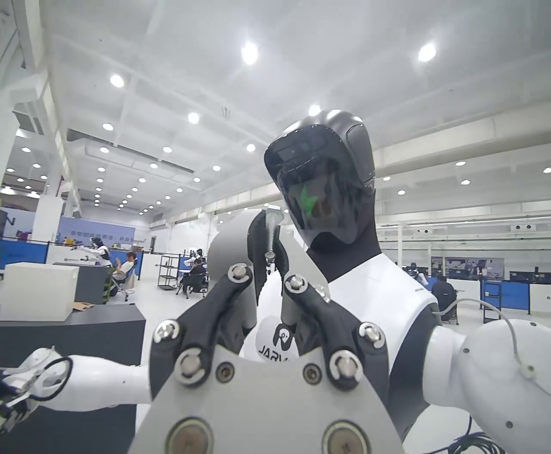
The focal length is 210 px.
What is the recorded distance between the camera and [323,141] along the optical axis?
28.1 cm

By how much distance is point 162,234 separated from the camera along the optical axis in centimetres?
708.2

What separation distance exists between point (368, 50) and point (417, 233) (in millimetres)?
5451

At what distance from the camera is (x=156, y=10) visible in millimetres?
2549

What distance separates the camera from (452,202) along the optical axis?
197.81 inches

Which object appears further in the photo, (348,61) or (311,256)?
(348,61)

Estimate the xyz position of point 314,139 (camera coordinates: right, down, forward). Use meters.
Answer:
(0.064, -0.127, 0.287)

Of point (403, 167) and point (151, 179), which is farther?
point (151, 179)

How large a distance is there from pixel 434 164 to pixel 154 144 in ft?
21.612

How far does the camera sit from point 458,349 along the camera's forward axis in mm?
216

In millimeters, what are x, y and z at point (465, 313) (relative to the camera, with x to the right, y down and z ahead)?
(4706, 2012, 4594)

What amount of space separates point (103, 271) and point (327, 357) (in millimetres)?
4078

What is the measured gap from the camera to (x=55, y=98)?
415.1 cm

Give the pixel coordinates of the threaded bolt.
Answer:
(272, 231)

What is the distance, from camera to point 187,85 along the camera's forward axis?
3.676 m

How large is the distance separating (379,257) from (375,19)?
11.416ft

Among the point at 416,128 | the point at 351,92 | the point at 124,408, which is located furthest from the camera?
the point at 416,128

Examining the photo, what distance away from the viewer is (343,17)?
7.736 ft
